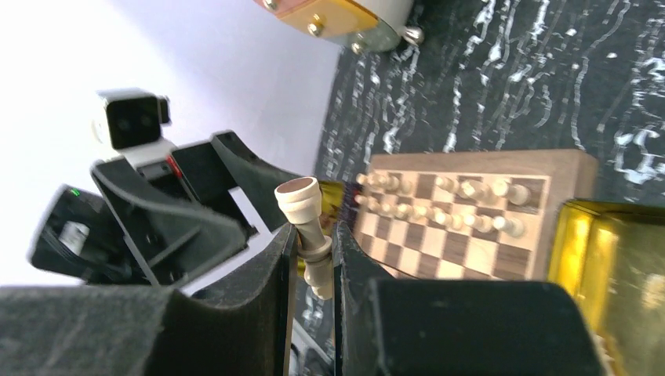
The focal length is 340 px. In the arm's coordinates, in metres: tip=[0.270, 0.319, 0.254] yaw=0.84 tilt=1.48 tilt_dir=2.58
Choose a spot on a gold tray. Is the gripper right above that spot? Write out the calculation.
Gold tray: pixel (608, 252)
Where the gripper would land: (595, 284)
Offset right in the image ≈ 0.015 m
Offset up in the image ≈ 0.019 m
Image right, in the arm's axes = (cos(yaw), sin(yaw)) = (cos(0.84), sin(0.84)) = (0.667, 0.745)
Image up, in the arm's axes = (-sin(yaw), cos(yaw)) = (-0.745, 0.667)
Move = offset right × image right + offset up × image up = 0.015 × (0.667, 0.745) + 0.019 × (-0.745, 0.667) = (-0.004, 0.024) m
Goal = tip + move = (0.270, 0.319) + (-0.004, 0.024) = (0.266, 0.343) m
Length of the move = √((-0.004)² + 0.024²) = 0.024 m
Lined up (within 0.02 m)? 0.024 ≥ 0.02, so no
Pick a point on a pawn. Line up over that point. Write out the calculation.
Pawn: pixel (511, 226)
Where the gripper would land: (595, 284)
Offset right in the image ≈ -0.029 m
Offset up in the image ≈ 0.049 m
Image right, in the arm's axes = (cos(yaw), sin(yaw)) = (cos(0.84), sin(0.84)) = (0.667, 0.745)
Image up, in the arm's axes = (-sin(yaw), cos(yaw)) = (-0.745, 0.667)
Move = offset right × image right + offset up × image up = -0.029 × (0.667, 0.745) + 0.049 × (-0.745, 0.667) = (-0.056, 0.011) m
Goal = tip + move = (0.270, 0.319) + (-0.056, 0.011) = (0.214, 0.330) m
Length of the move = √((-0.056)² + 0.011²) = 0.057 m
Already lined up (within 0.02 m)? 0.057 ≥ 0.02, so no
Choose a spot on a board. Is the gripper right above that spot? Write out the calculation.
Board: pixel (421, 250)
Where the gripper would land: (595, 284)
Offset right in the image ≈ -0.146 m
Offset up in the image ≈ 0.067 m
Image right, in the arm's axes = (cos(yaw), sin(yaw)) = (cos(0.84), sin(0.84)) = (0.667, 0.745)
Image up, in the arm's axes = (-sin(yaw), cos(yaw)) = (-0.745, 0.667)
Move = offset right × image right + offset up × image up = -0.146 × (0.667, 0.745) + 0.067 × (-0.745, 0.667) = (-0.147, -0.064) m
Goal = tip + move = (0.270, 0.319) + (-0.147, -0.064) = (0.123, 0.255) m
Length of the move = √((-0.147)² + (-0.064)²) = 0.160 m
Lined up (within 0.02 m)? 0.160 ≥ 0.02, so no
